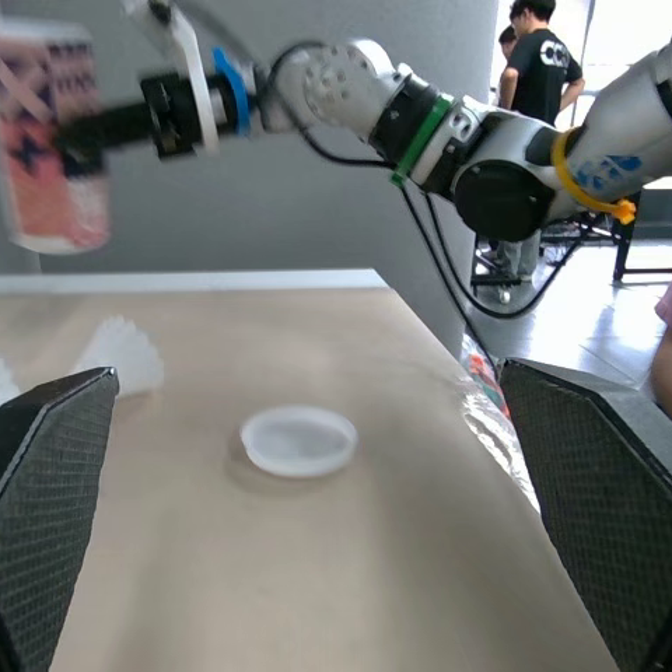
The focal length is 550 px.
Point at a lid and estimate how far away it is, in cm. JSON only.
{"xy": [298, 438], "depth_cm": 33.7}
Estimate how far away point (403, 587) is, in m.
0.230
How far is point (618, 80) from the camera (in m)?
0.318
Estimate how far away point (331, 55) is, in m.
0.391
